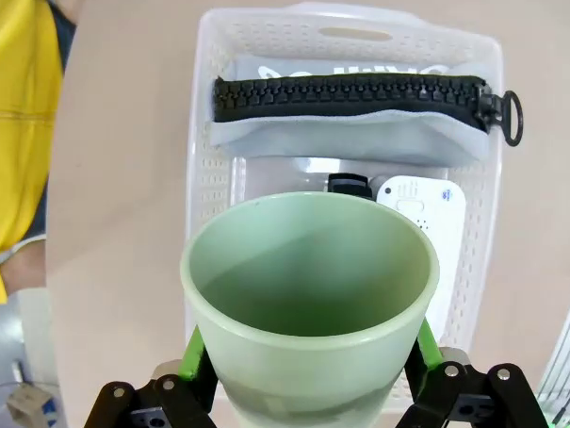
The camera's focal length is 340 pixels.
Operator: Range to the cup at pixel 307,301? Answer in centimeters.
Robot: Approximately 15.1 centimetres.
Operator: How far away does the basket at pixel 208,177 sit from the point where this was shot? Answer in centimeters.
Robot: Approximately 26.1 centimetres.
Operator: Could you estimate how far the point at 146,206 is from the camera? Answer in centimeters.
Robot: Approximately 30.8 centimetres.
